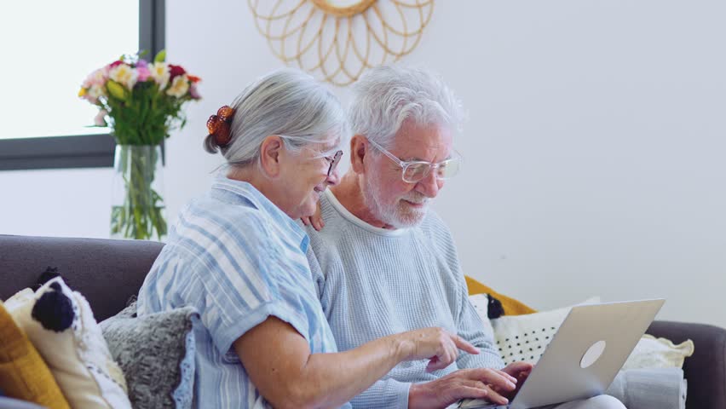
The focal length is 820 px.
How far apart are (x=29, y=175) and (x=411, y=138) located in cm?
231

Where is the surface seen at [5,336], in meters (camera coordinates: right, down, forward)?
(-0.44, 0.16, 1.02)

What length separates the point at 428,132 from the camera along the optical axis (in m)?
1.79

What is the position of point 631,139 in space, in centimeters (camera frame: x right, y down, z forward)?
(80, -19, 243)

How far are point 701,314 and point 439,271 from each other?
0.93 m

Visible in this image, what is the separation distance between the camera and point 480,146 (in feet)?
8.66

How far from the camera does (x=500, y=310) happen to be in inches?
86.7

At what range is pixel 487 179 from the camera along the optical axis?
2.63 meters

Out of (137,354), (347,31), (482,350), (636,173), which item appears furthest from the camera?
(347,31)

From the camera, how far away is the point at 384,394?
1632 millimetres

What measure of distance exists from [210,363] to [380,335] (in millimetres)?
506

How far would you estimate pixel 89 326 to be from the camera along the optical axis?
1.15 m

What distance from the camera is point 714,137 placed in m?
2.33

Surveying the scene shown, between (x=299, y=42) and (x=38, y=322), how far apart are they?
203 cm

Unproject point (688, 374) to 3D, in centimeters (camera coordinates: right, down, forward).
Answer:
(83, 43, 207)

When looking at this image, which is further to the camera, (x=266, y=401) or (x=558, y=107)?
(x=558, y=107)

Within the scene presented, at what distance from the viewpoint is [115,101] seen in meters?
2.59

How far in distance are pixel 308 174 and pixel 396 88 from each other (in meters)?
0.44

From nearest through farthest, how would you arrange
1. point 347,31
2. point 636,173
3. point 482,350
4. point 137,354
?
1. point 137,354
2. point 482,350
3. point 636,173
4. point 347,31

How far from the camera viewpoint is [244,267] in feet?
4.09

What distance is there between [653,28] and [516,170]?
58 centimetres

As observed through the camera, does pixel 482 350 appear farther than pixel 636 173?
No

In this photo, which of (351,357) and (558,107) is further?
(558,107)
